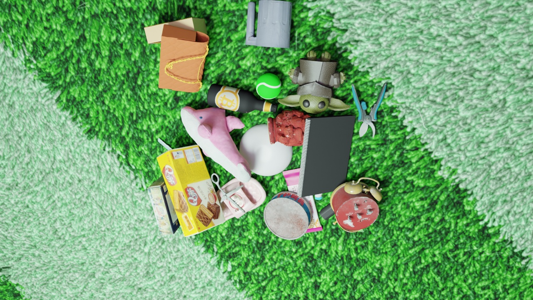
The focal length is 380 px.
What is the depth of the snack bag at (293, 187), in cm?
107.5
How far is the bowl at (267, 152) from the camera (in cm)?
103.8
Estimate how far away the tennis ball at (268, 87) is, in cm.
97.0
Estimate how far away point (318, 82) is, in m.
0.900
